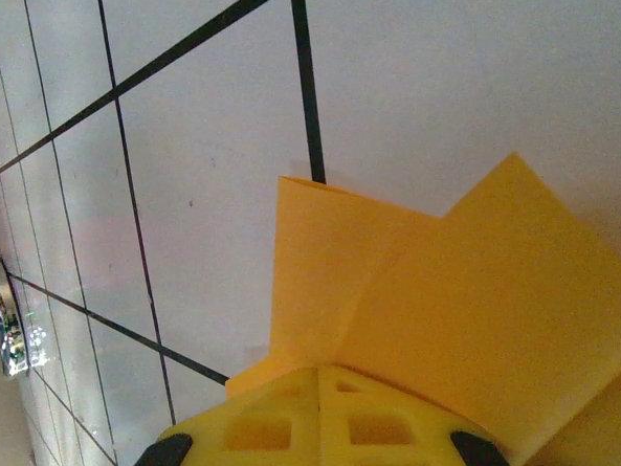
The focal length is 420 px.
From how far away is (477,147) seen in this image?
0.202 ft

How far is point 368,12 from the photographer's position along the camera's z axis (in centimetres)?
7.1

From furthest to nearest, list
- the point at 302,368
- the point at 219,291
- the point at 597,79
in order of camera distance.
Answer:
the point at 219,291
the point at 302,368
the point at 597,79

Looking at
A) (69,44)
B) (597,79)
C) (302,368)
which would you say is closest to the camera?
(597,79)

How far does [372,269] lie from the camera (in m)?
0.077

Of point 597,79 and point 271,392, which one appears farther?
point 271,392

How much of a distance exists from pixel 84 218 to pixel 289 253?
15.9 cm

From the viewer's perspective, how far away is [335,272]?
84 mm

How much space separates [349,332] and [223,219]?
0.166ft

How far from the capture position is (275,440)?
72 millimetres

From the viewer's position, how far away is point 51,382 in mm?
366

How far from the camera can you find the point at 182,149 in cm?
12.4

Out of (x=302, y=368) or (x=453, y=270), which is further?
(x=302, y=368)

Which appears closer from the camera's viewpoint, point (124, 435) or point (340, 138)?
point (340, 138)

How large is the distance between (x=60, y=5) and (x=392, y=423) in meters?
0.209

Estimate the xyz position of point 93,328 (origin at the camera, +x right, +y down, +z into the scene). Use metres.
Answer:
(-0.122, 0.054, 0.231)

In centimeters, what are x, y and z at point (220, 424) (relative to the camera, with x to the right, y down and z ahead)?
(-1.5, 3.1, 6.6)

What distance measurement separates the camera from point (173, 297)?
0.484 feet

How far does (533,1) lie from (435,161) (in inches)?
0.96

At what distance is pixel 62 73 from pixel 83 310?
0.131 m

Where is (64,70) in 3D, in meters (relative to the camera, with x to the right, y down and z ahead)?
(-0.114, -0.075, 0.190)

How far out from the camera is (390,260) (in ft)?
0.243

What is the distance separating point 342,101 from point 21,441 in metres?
0.764
